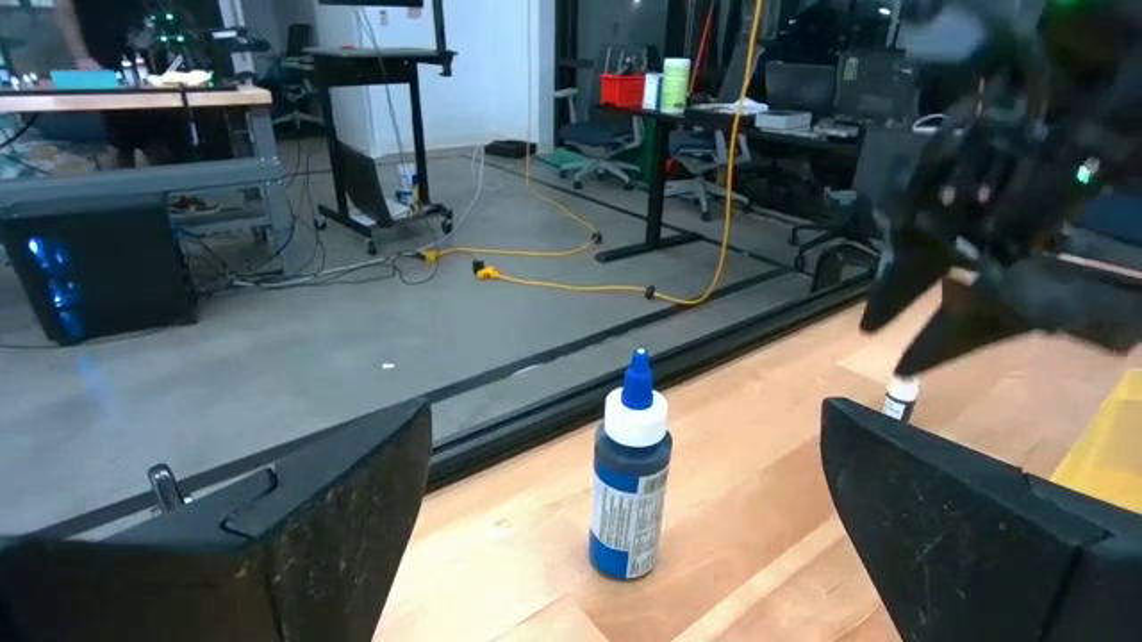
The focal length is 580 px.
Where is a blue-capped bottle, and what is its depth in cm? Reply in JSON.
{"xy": [632, 437], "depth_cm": 24.4}
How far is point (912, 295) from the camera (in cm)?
36.8
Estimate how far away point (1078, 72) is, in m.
0.24
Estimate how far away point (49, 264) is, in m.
1.96
